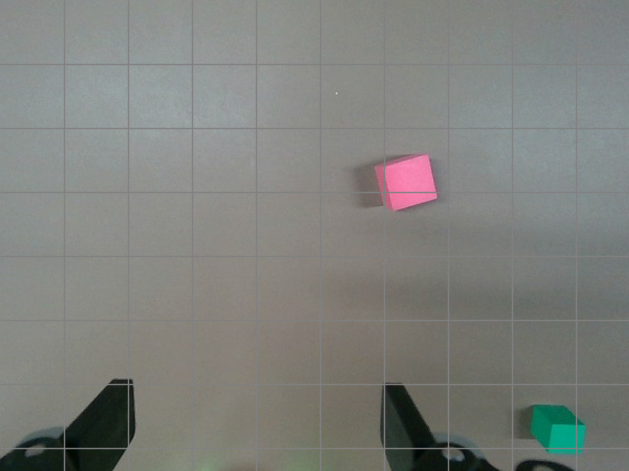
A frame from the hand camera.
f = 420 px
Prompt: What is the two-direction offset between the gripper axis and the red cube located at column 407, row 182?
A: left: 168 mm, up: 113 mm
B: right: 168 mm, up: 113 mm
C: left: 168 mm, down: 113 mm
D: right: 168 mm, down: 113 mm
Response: B

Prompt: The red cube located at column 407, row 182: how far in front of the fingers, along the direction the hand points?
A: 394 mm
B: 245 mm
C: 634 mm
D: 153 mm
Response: A

